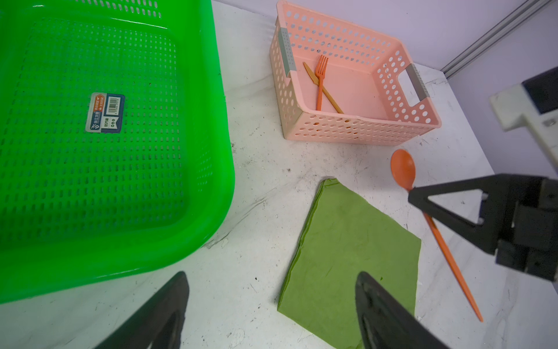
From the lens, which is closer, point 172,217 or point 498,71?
point 172,217

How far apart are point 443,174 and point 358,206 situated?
275 millimetres

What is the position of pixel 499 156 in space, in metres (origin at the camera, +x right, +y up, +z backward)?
(0.640, 0.043, -0.555)

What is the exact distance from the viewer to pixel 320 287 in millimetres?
256

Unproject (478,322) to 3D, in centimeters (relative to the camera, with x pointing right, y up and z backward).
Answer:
(34.2, -23.5, -32.7)

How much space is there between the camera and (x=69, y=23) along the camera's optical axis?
27.4 centimetres

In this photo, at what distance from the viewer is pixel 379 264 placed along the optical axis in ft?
0.977

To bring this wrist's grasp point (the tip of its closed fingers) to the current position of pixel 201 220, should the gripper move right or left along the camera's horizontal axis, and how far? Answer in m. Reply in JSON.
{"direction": "left", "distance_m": 0.055}

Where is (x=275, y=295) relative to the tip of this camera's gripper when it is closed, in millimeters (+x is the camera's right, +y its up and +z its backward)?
(3, -90, -145)

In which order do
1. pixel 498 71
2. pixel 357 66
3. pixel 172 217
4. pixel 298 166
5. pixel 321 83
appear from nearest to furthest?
pixel 172 217, pixel 298 166, pixel 321 83, pixel 357 66, pixel 498 71

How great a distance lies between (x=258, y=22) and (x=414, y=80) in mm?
340

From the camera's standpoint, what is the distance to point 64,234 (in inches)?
7.67

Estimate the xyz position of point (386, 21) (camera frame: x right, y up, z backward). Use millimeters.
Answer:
(293, 366, -509)

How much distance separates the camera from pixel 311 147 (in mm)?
342

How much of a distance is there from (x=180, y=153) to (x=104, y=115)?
0.098 meters

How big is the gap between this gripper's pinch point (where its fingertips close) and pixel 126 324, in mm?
56

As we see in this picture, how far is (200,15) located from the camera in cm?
23.5

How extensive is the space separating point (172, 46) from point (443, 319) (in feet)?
1.937

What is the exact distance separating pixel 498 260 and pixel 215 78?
28.7 centimetres

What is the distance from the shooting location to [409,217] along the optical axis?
0.359 metres

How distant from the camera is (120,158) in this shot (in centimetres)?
23.4

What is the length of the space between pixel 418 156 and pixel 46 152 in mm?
612

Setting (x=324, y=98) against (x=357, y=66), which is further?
(x=357, y=66)

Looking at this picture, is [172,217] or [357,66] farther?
[357,66]

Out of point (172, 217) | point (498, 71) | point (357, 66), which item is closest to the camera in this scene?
point (172, 217)

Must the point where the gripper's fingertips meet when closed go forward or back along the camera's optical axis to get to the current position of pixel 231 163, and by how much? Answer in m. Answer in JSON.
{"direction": "forward", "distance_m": 0.079}

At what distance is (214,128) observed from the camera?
18.3 cm
